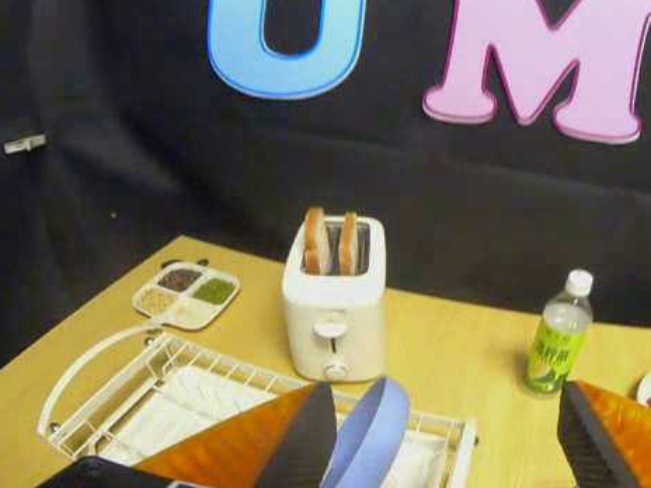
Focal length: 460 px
Where in the image do you see the divided tray, and how far from the camera (in cm)?
x=187, y=293, 73.1 cm
Find a white toaster and give the pixel.
x=334, y=312
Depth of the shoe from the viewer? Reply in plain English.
The camera can't see the shoe from here.
How far from the camera would you say the point at x=362, y=23 is? Reply in plain English.
Looks like 62.3 cm.
Where in the image do you see a green-labelled bottle, and how far from the camera (in cm)?
x=559, y=337, 46.7 cm
the point at x=352, y=290 further than 30 cm from cam
Yep.
